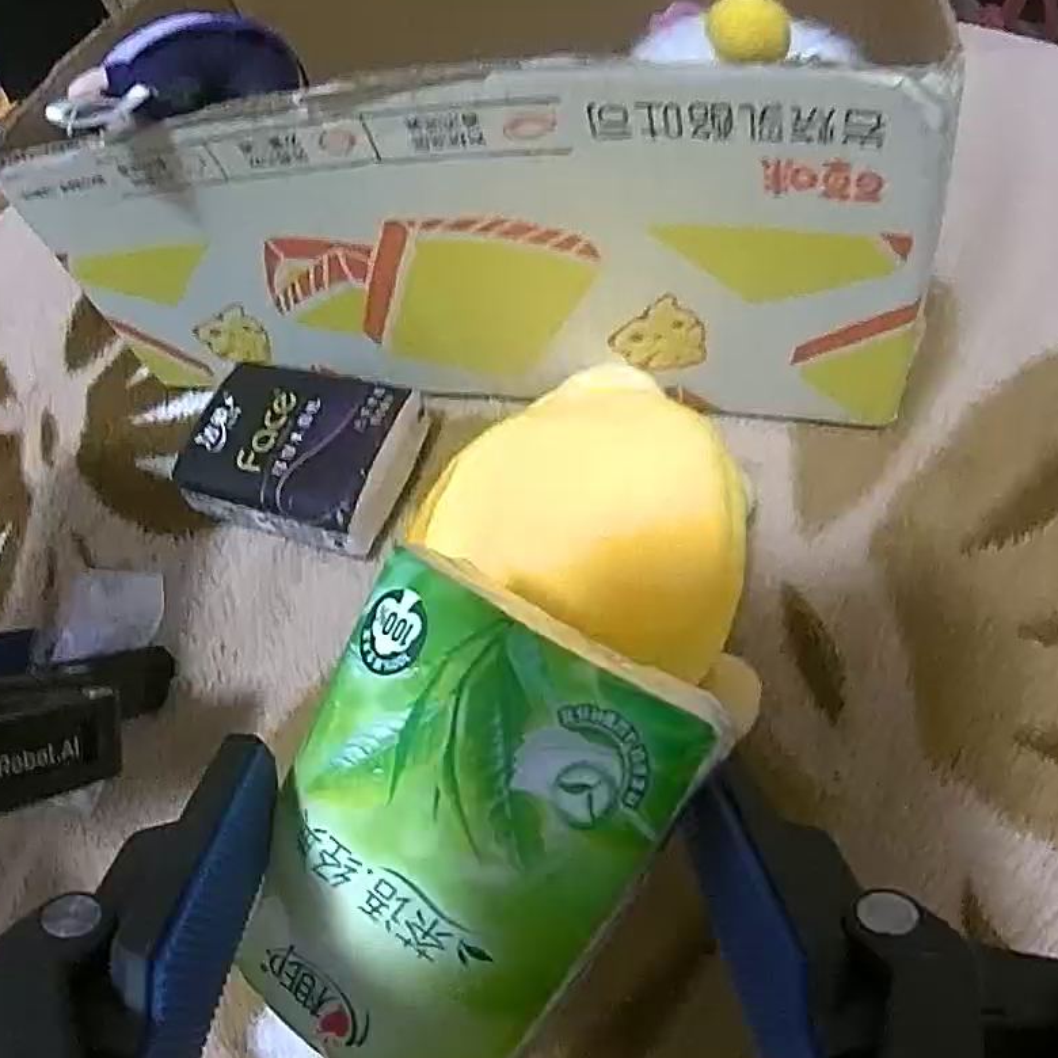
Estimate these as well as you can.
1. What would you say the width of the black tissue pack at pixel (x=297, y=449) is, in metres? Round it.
0.05 metres.
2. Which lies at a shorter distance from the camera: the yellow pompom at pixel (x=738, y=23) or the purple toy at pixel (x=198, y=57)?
The yellow pompom.
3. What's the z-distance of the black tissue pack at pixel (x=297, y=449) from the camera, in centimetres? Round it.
22 centimetres.
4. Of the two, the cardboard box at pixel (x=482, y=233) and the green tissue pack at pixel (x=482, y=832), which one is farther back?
The cardboard box.
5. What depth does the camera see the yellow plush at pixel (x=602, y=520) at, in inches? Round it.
7 inches.
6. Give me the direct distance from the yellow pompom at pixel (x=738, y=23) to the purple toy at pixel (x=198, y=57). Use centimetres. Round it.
12 centimetres.
